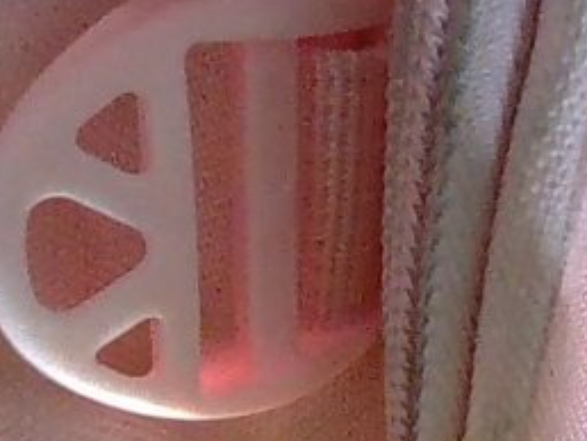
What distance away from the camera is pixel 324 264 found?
0.083 meters

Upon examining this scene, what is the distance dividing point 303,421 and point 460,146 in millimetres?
36

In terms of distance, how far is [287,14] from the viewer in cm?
7.5

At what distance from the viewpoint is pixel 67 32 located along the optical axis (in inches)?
3.07

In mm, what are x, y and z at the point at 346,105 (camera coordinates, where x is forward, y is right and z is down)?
(78, 5, -10)

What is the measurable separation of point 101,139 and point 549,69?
0.037m

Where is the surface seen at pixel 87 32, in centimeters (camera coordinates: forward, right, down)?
(7.2, -1.6, -1.4)

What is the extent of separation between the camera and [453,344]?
7.9cm

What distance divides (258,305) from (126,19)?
0.027 metres

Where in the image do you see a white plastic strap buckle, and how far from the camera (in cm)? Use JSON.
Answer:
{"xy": [183, 255], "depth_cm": 7.8}

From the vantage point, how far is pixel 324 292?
0.084 meters

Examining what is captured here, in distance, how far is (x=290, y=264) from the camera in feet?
0.268

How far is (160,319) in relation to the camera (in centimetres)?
7.9

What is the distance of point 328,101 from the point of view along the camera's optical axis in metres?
0.077
